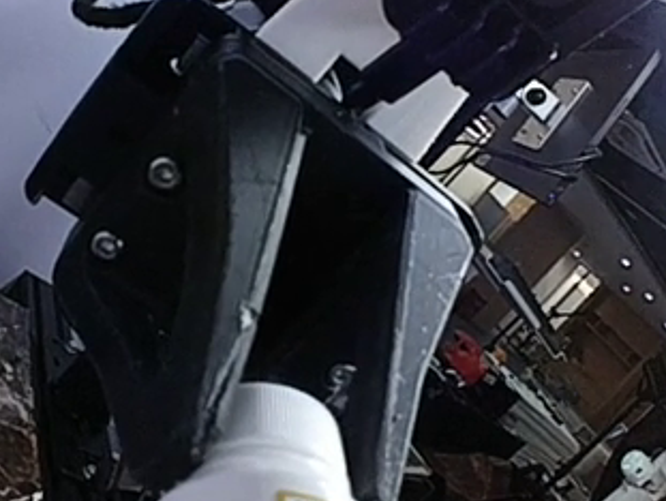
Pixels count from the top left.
The estimated depth of pixel x=71, y=93 from the camera is 726 mm.
Between pixel x=50, y=444 and pixel x=536, y=223, the one lying at greater depth is pixel x=536, y=223.
In this image, the depth of pixel x=362, y=424 is roughly 121 mm.
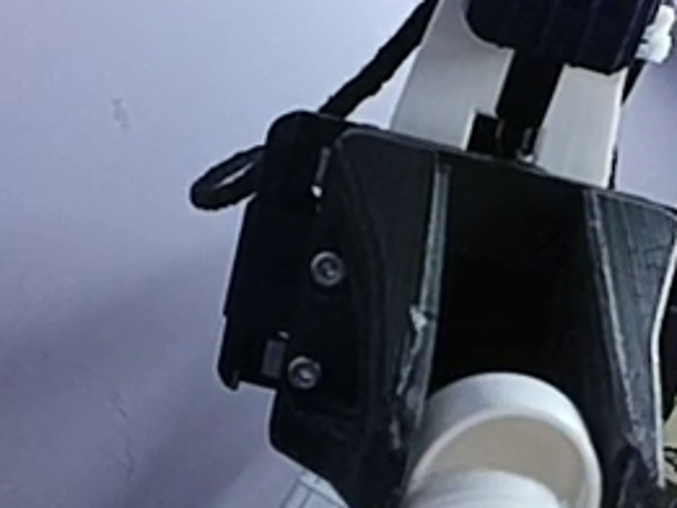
The estimated depth of pixel x=185, y=263 from the camera is 772 mm.
Between pixel x=616, y=265 and pixel x=154, y=76, the one lying at greater depth is pixel x=154, y=76.
In this image, the depth of pixel x=154, y=390 is roughly 779 mm.
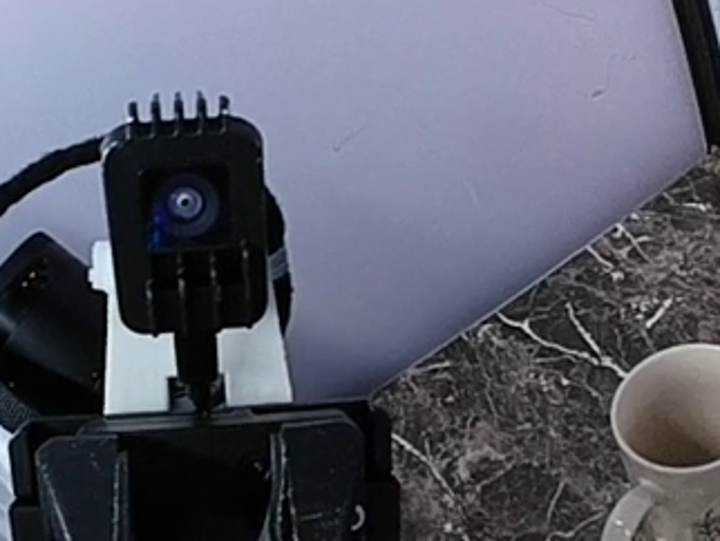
The estimated depth of pixel x=396, y=450 from the camera is 652 mm.
Between pixel x=501, y=461 and pixel x=629, y=41, the one lying at greater depth is pixel x=629, y=41.
In this image, the depth of pixel x=624, y=177 is roughly 819 mm.
